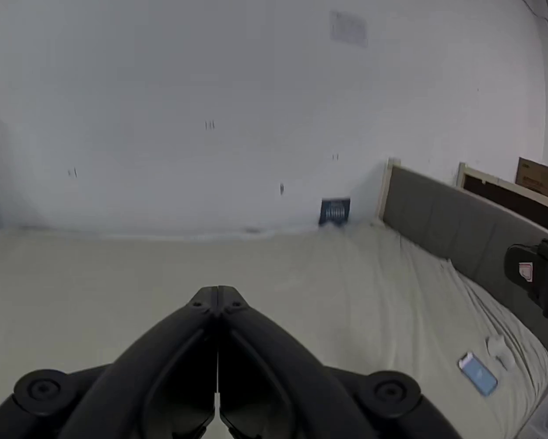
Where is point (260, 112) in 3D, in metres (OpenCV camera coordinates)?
(-0.045, -0.448, 0.984)

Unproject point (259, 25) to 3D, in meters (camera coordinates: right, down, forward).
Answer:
(-0.020, -0.812, 0.838)

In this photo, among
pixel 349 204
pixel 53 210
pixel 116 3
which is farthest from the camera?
pixel 349 204

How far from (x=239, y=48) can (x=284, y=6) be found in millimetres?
306

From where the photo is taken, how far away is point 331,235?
1177 millimetres

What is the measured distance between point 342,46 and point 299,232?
3.008 feet

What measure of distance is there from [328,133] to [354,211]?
437 millimetres

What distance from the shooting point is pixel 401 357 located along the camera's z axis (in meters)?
0.539

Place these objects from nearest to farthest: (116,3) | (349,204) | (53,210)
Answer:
(116,3) < (53,210) < (349,204)

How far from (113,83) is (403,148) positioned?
4.910 feet

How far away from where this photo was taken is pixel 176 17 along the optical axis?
2.381 ft

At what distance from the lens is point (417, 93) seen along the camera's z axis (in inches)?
46.67

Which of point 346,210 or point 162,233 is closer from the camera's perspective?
point 162,233

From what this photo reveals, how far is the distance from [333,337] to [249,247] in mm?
547

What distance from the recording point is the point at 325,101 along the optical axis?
41.32 inches

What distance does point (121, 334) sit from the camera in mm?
540

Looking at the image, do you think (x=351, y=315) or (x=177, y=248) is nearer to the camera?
(x=351, y=315)

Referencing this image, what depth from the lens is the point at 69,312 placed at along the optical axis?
55.0cm

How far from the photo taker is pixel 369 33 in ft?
3.229

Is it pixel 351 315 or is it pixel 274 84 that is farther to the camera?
pixel 274 84

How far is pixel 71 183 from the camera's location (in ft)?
2.771

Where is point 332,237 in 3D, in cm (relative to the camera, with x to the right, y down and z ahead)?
(27.4, 8.7, 116.0)

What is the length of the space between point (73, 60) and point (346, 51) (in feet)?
4.133
